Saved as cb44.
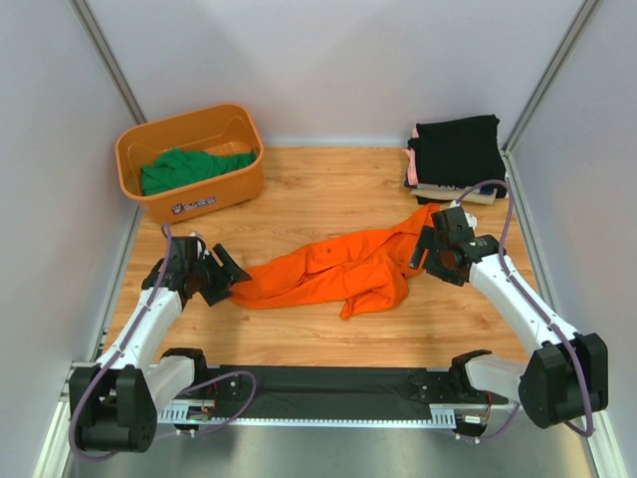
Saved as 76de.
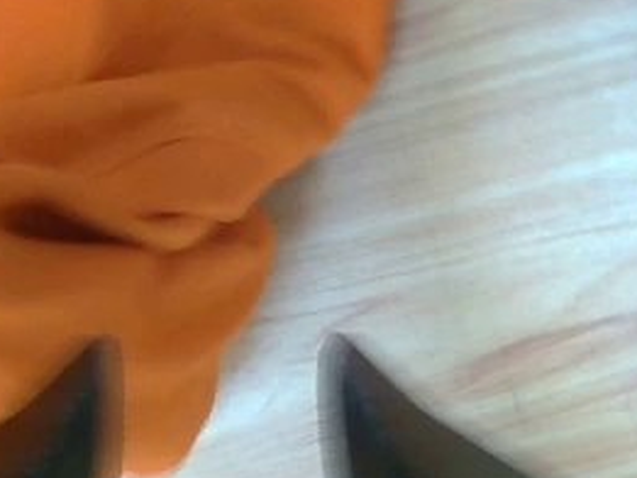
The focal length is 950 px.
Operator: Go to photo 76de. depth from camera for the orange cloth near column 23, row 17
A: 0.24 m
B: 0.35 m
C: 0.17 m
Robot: A
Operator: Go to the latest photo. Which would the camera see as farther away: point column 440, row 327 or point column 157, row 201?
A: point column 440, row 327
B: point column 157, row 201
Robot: A
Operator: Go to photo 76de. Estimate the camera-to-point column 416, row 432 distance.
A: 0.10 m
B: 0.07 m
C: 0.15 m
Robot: A
